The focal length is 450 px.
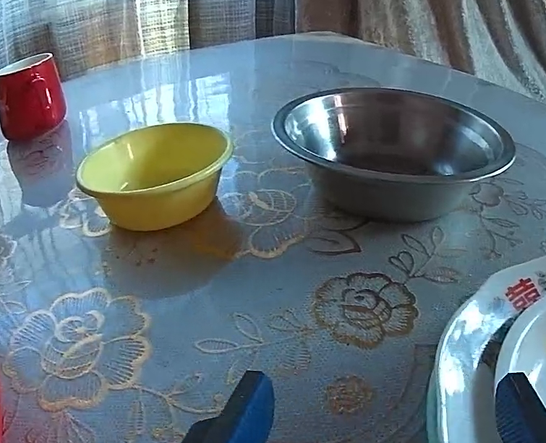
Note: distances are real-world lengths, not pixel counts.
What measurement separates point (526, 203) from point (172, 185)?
0.876 feet

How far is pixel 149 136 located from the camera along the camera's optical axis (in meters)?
0.354

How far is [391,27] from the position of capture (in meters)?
0.960

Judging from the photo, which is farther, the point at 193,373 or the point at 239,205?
the point at 239,205

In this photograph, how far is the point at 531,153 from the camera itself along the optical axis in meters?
0.395

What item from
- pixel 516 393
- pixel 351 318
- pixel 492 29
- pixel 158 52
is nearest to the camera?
pixel 516 393

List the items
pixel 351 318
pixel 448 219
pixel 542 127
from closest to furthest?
1. pixel 351 318
2. pixel 448 219
3. pixel 542 127

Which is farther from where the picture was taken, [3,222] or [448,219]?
[3,222]

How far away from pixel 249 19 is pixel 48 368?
103.0 cm

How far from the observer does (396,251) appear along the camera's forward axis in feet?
0.891

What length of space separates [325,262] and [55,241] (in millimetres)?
200

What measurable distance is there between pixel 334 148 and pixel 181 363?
205 millimetres

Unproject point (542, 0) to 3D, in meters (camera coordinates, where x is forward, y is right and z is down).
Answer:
(1.124, 0.816, -0.757)

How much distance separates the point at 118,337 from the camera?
0.225m

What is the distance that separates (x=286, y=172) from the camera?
0.364 metres

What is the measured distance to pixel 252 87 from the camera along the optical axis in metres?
0.563

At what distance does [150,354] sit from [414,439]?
5.26 inches

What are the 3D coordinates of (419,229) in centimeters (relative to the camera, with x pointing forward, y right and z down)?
(28.9, 9.9, 0.5)

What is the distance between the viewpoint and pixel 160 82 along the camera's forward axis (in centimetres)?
61.4

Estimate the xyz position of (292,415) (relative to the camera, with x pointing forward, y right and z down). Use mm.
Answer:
(180, 6, 84)

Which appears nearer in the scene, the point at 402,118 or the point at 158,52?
the point at 402,118

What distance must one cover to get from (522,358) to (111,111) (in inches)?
20.49

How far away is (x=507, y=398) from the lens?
93 millimetres
